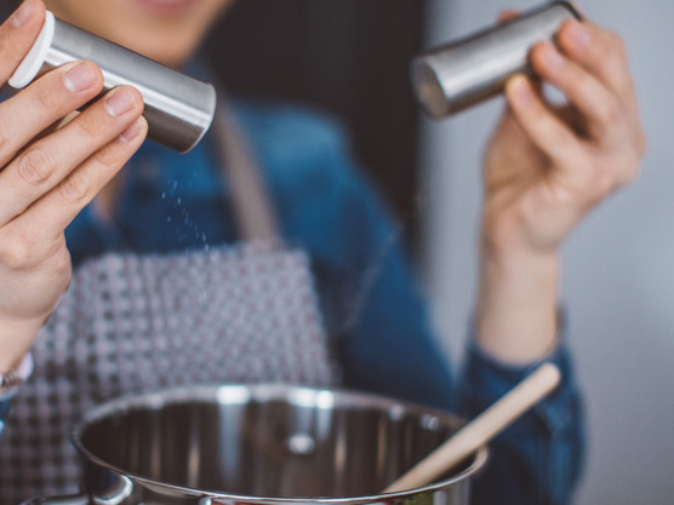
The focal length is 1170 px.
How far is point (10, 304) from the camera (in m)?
0.61
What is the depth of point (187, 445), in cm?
70.7
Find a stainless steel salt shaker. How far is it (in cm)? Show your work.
Position in the image: (127, 67)
Endpoints: (38, 38), (210, 120)
Apparent size = √((210 − 38)² + (120 − 38)²) = 191 px
Real size ≈ 9.5 cm
Distance from the camera = focal length × real size ÷ apparent size = 1170 × 9.5 ÷ 191 = 58.2 cm
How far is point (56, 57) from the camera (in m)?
0.56
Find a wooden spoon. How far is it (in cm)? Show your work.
Position in the image: (480, 429)
Endpoints: (384, 493), (558, 369)
Apparent size = √((558 − 384)² + (493 − 369)²) = 214 px
Real size ≈ 11.8 cm
Distance from the camera = focal length × real size ÷ apparent size = 1170 × 11.8 ÷ 214 = 64.5 cm
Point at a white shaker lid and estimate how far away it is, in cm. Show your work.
Position in the image: (34, 55)
Endpoints: (16, 89), (53, 15)
Apparent size = √((53 − 16)² + (89 − 15)²) = 83 px
Real size ≈ 4.0 cm
Distance from the camera = focal length × real size ÷ apparent size = 1170 × 4.0 ÷ 83 = 56.4 cm
